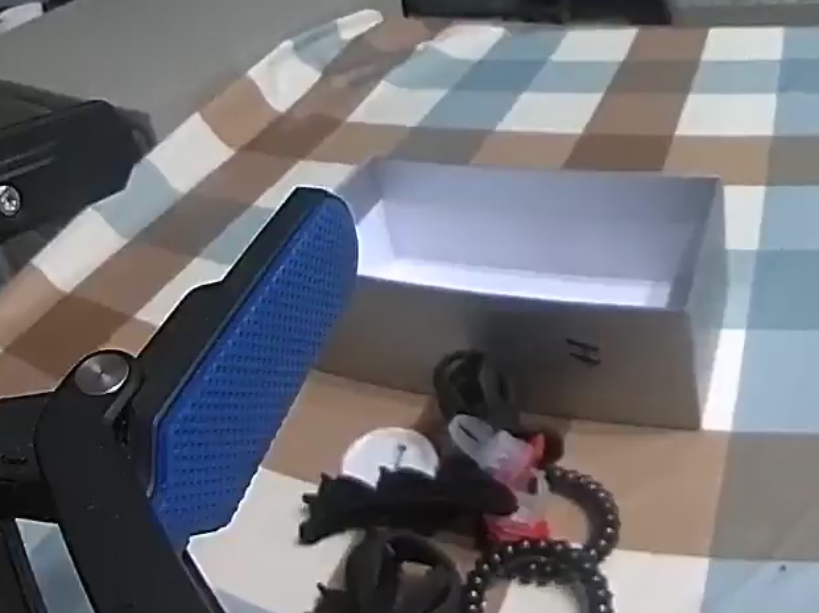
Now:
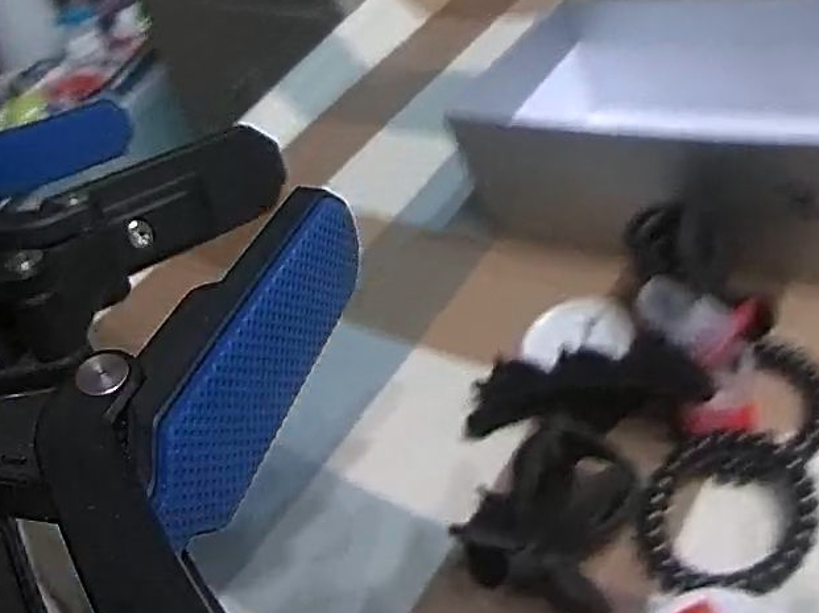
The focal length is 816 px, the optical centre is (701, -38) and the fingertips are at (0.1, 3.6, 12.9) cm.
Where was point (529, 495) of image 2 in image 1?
[371, 586]
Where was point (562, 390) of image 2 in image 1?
[384, 504]
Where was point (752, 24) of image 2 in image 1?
[535, 194]
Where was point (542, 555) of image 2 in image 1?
out of view
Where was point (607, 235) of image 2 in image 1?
[414, 375]
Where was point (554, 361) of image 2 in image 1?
[377, 478]
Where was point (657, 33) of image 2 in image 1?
[451, 196]
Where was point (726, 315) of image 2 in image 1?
[521, 446]
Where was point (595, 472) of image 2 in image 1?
[417, 573]
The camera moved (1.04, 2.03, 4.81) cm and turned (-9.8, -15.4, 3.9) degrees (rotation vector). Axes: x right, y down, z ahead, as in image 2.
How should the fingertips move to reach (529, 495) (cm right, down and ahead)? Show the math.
In image 1: (371, 586)
Lens distortion: too large to triangulate
Estimated depth ~ 17.7 cm
Right of the camera ~ -4.5 cm
Down from the camera ~ 14.0 cm
From the fingertips = (right, down, depth) - fingertips = (-4.5, 14.0, 17.7) - (0.1, 3.6, 12.9) = (-4.6, 10.4, 4.8) cm
Between the fingers? no
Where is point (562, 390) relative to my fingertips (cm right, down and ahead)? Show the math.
In image 1: (384, 504)
Lens distortion: too large to triangulate
Estimated depth ~ 22.1 cm
Right of the camera ~ -4.2 cm
Down from the camera ~ 13.0 cm
From the fingertips = (right, down, depth) - fingertips = (-4.2, 13.0, 22.1) - (0.1, 3.6, 12.9) = (-4.3, 9.4, 9.2) cm
Between the fingers? no
